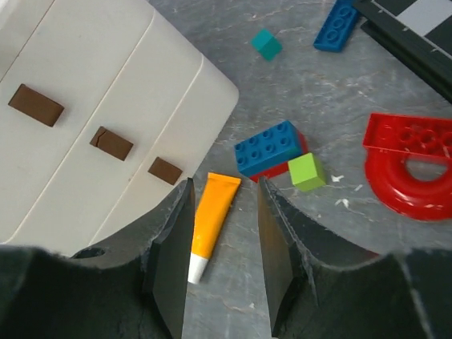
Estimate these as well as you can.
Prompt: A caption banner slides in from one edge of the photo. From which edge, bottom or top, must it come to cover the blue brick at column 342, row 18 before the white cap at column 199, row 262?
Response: top

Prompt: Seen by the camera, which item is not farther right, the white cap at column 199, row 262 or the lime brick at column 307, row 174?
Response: the white cap

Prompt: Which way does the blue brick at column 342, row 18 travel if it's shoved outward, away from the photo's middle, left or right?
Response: right

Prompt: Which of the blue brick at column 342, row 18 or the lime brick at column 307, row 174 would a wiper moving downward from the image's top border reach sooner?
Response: the blue brick

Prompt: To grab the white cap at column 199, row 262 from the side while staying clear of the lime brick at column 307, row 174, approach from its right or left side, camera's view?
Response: left

